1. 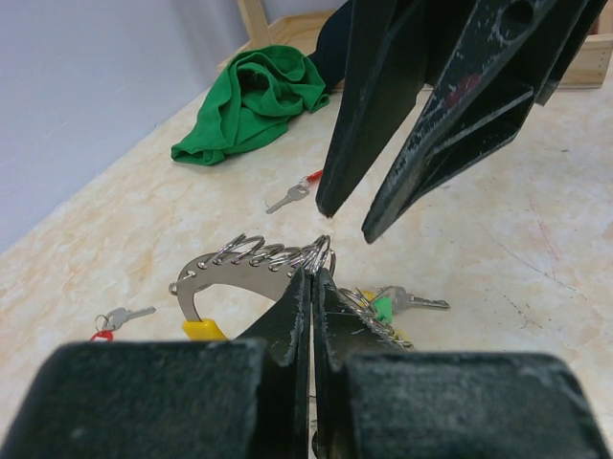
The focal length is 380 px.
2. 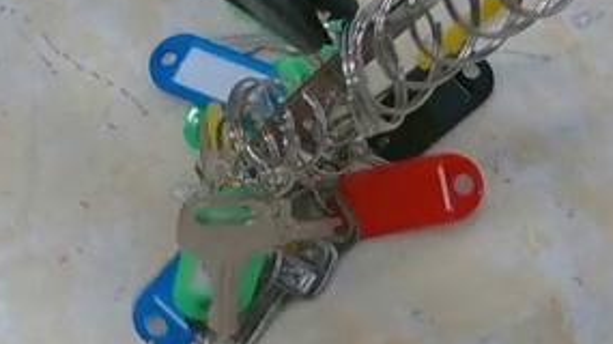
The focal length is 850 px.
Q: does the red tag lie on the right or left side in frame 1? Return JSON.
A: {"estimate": "left"}
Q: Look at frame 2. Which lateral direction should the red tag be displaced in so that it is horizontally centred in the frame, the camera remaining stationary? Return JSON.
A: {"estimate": "left"}
